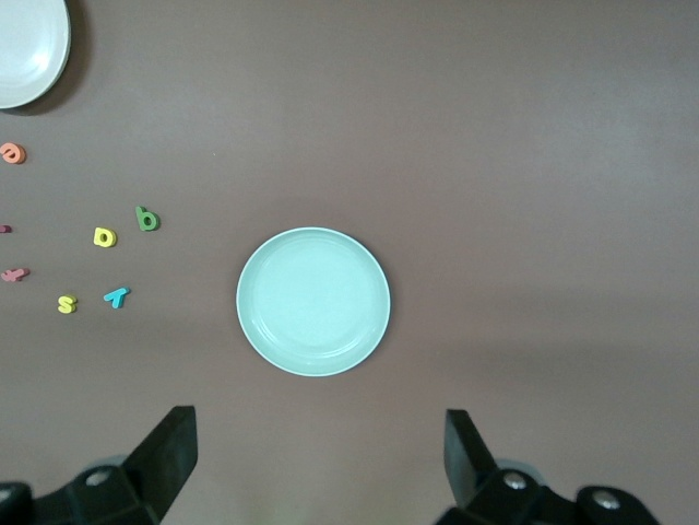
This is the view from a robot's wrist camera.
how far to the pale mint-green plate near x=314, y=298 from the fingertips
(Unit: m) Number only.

0.40

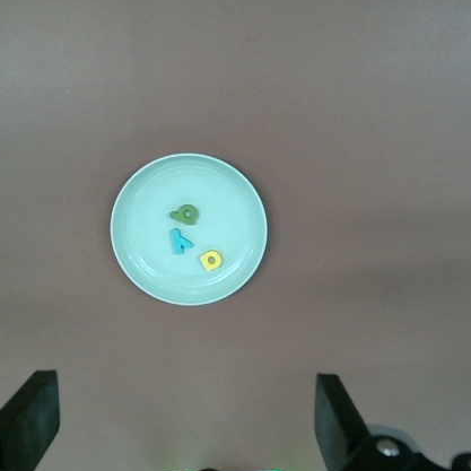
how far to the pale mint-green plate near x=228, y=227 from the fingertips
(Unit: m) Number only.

0.41

